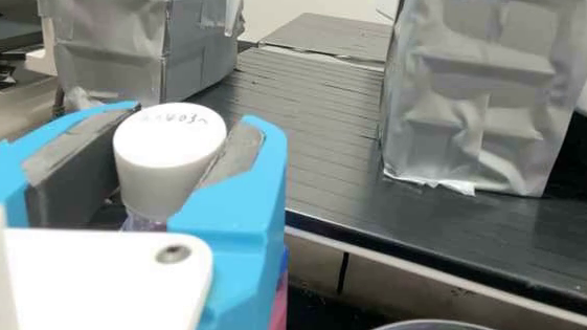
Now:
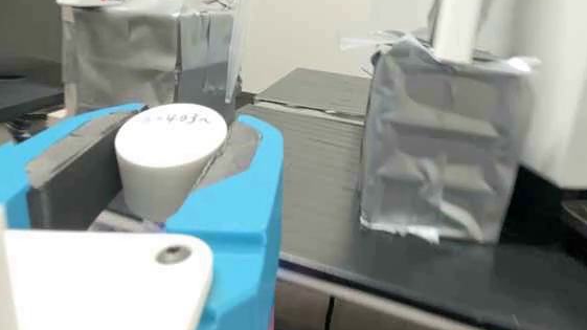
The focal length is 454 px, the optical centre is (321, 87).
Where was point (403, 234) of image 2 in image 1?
[433, 185]
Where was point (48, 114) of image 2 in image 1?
[27, 54]
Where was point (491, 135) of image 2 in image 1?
[546, 72]
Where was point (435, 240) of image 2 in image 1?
[470, 192]
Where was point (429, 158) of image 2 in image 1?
[468, 100]
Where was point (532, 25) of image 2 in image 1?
out of view
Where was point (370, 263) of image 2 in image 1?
[399, 221]
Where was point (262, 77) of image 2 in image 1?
[265, 21]
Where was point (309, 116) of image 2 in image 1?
[319, 61]
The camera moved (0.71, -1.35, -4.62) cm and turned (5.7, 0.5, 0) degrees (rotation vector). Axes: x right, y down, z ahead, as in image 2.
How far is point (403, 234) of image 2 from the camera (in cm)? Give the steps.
Same point in image 1: (433, 185)
Lens distortion: small
With the camera's turn undone = (433, 185) rotated by (-5.7, -0.5, 0) degrees = (432, 233)
Disparity in x = 432 − 403 = 29 px
Pixels from centre = 432 − 321 = 111 px
Depth = (focal length × move right − pixels from centre × move ahead) ÷ disparity = (454 × 0.71 − 111 × (-4.62)) ÷ 29 = (322.34 − (-512.82)) ÷ 29 = 835.16 ÷ 29 = 28.8 cm
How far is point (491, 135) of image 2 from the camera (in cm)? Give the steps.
Same point in image 1: (546, 72)
Lens distortion: small
With the camera's turn undone = (546, 72) rotated by (-5.7, -0.5, 0) degrees = (541, 117)
Disparity in x = 541 − 491 = 50 px
Pixels from centre = 541 − 321 = 220 px
Depth = (focal length × move right − pixels from centre × move ahead) ÷ disparity = (454 × 0.71 − 220 × (-4.62)) ÷ 50 = (322.34 − (-1016.4)) ÷ 50 = 1338.74 ÷ 50 = 26.8 cm
